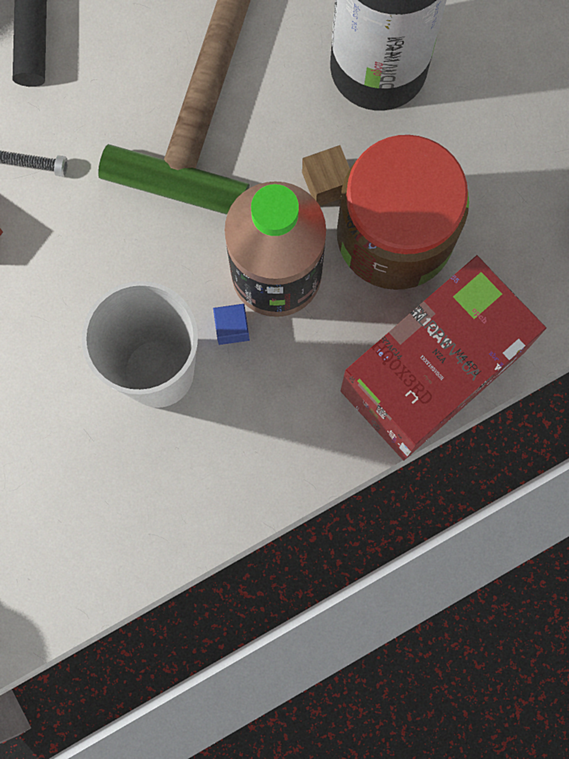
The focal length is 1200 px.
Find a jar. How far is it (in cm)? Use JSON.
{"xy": [401, 211], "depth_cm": 80.6}
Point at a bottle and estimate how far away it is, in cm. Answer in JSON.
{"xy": [275, 247], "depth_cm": 77.3}
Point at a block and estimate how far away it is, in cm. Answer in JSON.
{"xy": [231, 324], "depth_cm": 86.6}
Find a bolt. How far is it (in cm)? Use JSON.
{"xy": [36, 161], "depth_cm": 90.3}
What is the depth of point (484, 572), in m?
0.418
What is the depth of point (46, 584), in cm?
85.3
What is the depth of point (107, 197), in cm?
90.9
